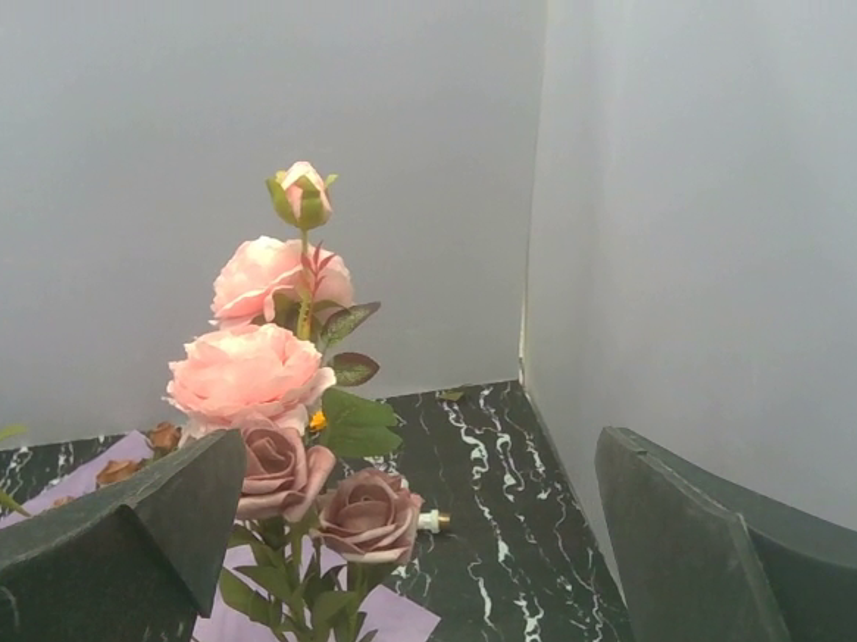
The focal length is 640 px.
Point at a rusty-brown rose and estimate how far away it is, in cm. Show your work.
Position in the image: (372, 507)
Opposite edges: (358, 562), (376, 469)
Size in the image = sqrt((376 - 358)^2 + (562 - 469)^2) = 95 px
Physical size ≈ 4.8 cm
Depth = focal length * physical size / size in the image = 640 * 4.8 / 95 = 32.3 cm
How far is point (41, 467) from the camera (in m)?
0.86
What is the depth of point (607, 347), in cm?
61.9
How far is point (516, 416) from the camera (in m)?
0.93
